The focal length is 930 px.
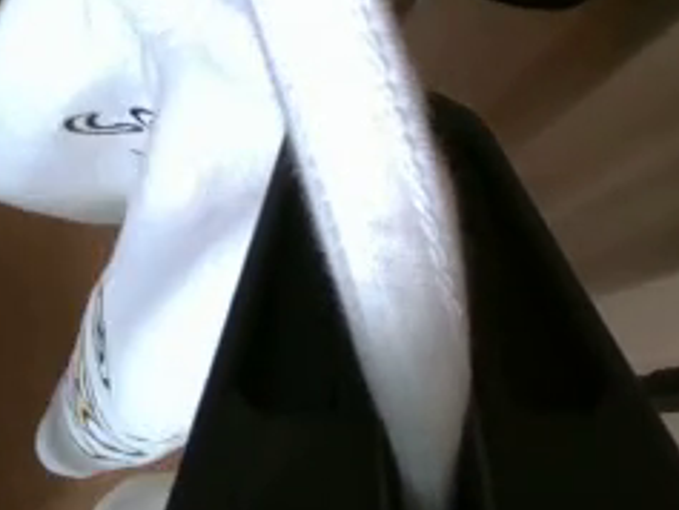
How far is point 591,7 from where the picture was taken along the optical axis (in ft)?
2.606

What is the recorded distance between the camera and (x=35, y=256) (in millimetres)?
1191

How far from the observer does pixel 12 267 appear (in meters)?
1.181

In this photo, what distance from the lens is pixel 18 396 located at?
116.0 cm

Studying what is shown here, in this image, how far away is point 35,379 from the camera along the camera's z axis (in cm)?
117.1

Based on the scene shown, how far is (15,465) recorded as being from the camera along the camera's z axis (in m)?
1.149
